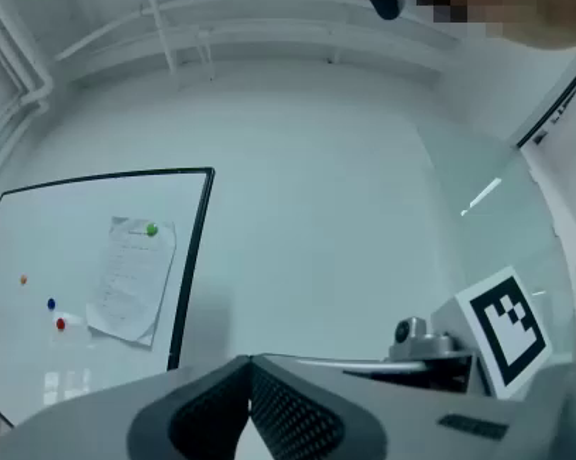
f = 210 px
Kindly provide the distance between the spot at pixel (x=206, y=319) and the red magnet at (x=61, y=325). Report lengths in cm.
Approximately 50.7 centimeters.
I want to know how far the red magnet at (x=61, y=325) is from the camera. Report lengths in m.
Approximately 0.326 meters.
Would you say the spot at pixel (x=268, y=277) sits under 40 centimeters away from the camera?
Nope.
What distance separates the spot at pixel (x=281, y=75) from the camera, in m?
Approximately 1.521 meters.
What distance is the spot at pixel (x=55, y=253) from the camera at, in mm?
Approximately 409 millimeters.
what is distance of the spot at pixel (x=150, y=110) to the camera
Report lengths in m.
Approximately 1.264 meters.
